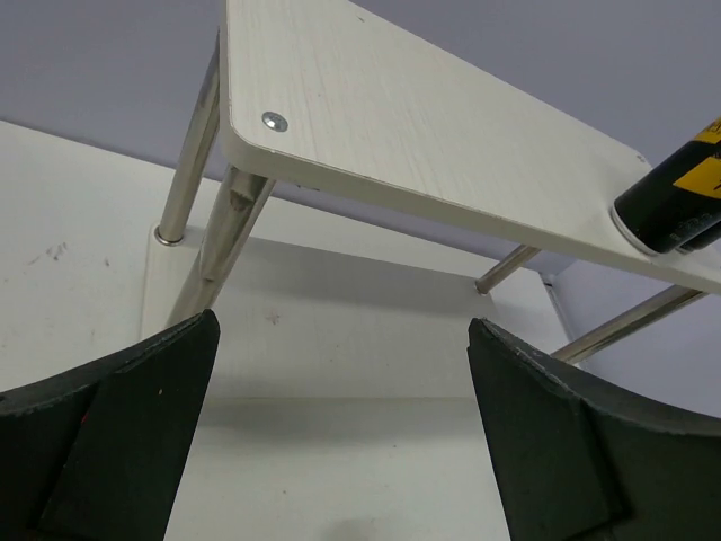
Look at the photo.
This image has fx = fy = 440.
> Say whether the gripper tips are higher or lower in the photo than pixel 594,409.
higher
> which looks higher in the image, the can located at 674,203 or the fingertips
the can located at 674,203
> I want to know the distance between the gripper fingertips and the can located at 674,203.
0.287 metres
